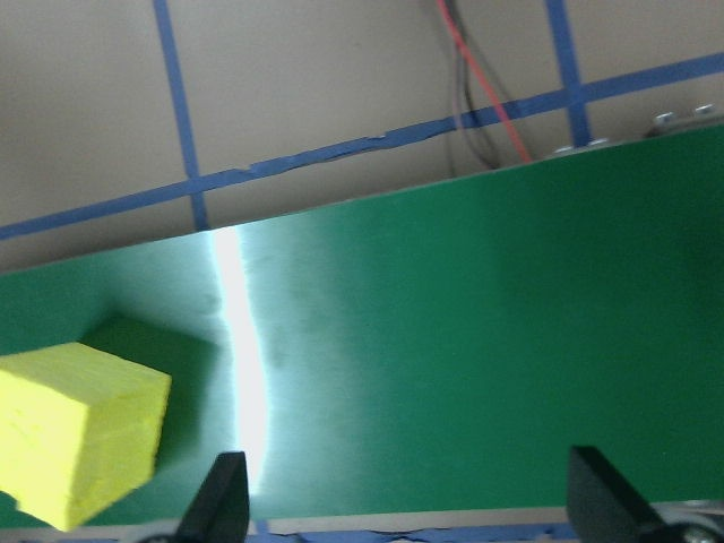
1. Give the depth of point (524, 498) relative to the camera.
0.232 metres
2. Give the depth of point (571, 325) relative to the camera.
0.215 metres
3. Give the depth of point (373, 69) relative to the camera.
0.302 metres
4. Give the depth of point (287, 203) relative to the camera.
0.334 metres
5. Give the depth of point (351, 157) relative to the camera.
0.314 metres
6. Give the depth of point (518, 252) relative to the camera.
0.218 metres
